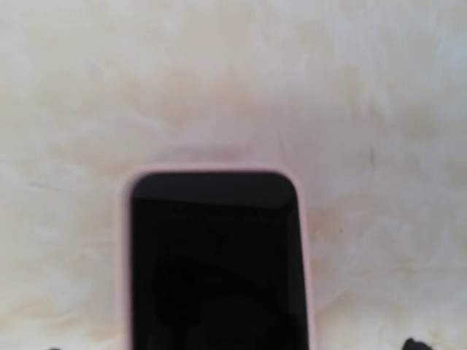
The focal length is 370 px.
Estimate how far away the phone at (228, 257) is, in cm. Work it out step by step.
True size ~ 8.3 cm
Edges: (123, 257), (308, 257)
Size in pixels = 308 - 123 = 185 px
Distance = focal length * true size / size in pixels = 370 * 8.3 / 185 = 16.6 cm
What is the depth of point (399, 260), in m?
0.173
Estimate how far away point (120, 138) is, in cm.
17.1
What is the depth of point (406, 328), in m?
0.164
